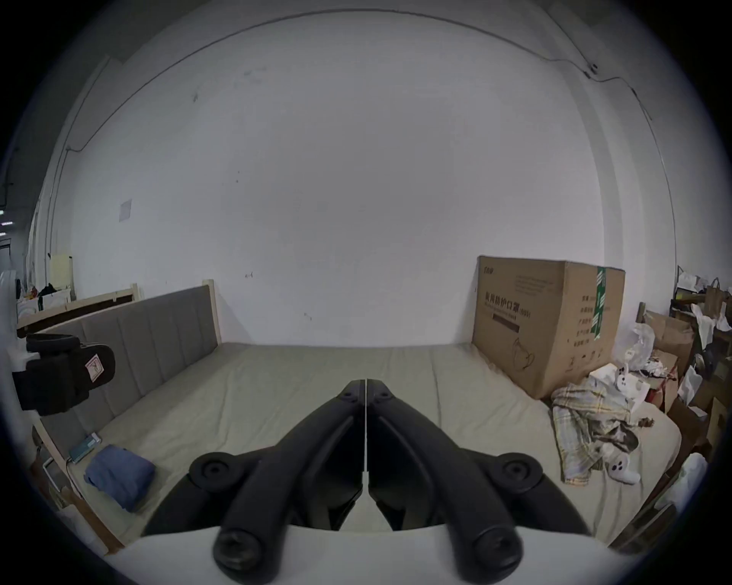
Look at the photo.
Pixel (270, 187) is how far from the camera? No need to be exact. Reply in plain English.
100 cm, roughly.

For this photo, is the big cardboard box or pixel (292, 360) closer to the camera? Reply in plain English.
Closer: the big cardboard box

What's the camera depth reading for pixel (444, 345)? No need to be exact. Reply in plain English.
112 cm from the camera.

